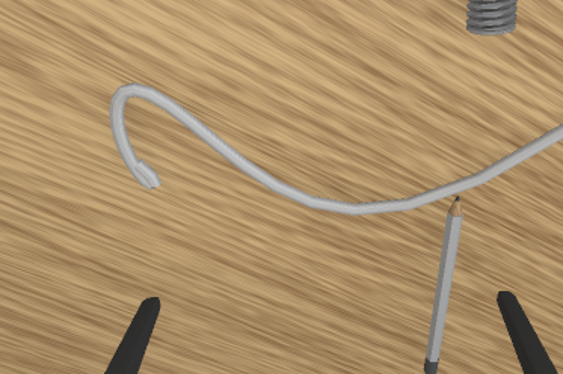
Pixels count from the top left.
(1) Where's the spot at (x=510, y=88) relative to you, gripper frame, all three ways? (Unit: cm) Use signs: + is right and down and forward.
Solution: 8.5, -1.6, 11.4
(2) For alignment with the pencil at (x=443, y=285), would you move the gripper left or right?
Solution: right
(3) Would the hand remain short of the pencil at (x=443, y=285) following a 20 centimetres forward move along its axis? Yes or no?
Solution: no
